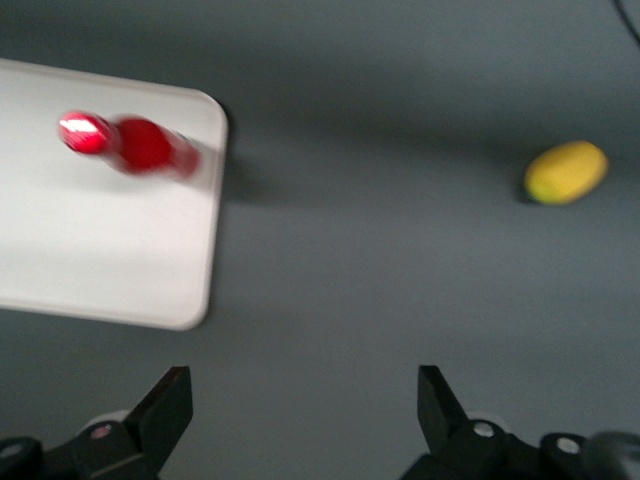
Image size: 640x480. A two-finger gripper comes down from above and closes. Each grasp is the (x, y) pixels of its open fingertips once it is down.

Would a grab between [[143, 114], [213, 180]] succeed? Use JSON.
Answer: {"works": false, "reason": "misses"}

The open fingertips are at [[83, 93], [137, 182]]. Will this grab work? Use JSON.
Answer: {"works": true}

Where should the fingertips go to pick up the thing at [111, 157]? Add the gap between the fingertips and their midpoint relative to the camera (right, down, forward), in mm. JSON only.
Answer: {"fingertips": [[111, 178], [130, 111]], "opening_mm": 50, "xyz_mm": [-147, -69, 276]}

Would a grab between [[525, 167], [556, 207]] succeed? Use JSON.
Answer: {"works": true}

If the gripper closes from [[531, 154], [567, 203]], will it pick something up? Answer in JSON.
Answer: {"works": true}

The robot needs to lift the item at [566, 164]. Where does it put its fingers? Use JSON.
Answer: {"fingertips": [[554, 211], [562, 134]]}

